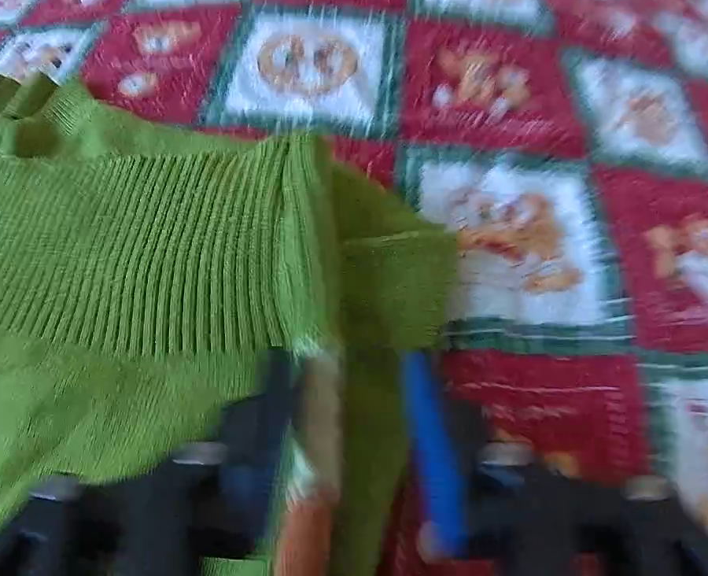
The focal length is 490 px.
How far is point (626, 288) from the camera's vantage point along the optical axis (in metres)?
0.17

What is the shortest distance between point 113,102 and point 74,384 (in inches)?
6.03

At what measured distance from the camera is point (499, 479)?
73 mm

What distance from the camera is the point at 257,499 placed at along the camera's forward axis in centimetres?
6.7

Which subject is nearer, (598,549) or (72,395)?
(598,549)

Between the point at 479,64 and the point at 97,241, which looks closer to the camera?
the point at 97,241

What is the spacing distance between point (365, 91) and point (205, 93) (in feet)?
0.26

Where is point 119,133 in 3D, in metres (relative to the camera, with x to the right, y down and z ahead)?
(-0.105, -0.067, 0.190)

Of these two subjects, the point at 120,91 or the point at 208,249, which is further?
the point at 120,91

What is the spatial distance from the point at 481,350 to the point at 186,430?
0.10 meters

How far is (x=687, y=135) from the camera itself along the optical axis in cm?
21.6

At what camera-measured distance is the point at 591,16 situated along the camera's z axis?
0.878ft

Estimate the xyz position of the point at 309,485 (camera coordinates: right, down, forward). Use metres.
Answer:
(-0.010, 0.046, 0.106)

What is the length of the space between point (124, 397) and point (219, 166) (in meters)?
0.08

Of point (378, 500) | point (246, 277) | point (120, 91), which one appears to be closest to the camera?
point (378, 500)

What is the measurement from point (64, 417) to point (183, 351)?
4.2cm

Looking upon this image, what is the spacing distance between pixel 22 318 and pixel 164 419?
6.8cm

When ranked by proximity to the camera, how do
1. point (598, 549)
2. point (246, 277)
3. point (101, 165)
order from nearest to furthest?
1. point (598, 549)
2. point (246, 277)
3. point (101, 165)

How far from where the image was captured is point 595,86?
0.23 m

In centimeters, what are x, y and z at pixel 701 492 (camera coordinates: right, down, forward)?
(12.1, 7.5, 12.7)

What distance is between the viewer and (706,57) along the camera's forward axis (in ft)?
0.85

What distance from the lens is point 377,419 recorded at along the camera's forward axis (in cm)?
13.1

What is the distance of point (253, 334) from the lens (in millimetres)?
136
